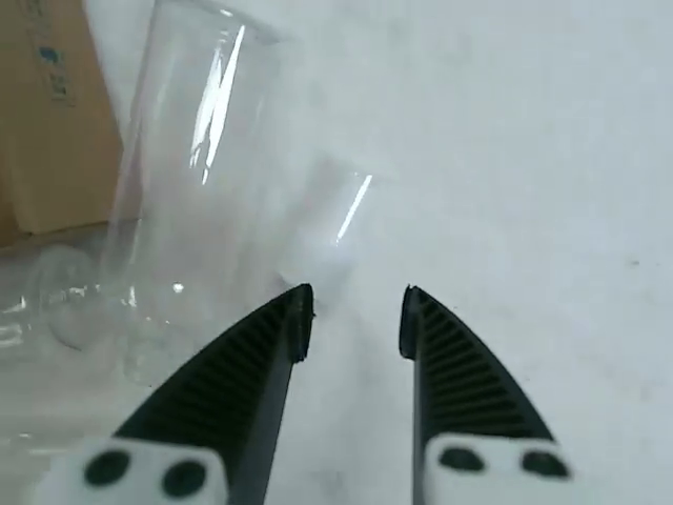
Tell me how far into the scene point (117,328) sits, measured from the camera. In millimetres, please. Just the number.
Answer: 185
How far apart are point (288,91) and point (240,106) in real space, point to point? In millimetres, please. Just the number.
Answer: 18
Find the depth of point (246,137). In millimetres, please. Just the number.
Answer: 173
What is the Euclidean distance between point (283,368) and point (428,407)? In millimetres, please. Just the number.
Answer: 42
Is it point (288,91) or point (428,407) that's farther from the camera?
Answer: point (288,91)
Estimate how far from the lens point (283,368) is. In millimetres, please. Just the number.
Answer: 118
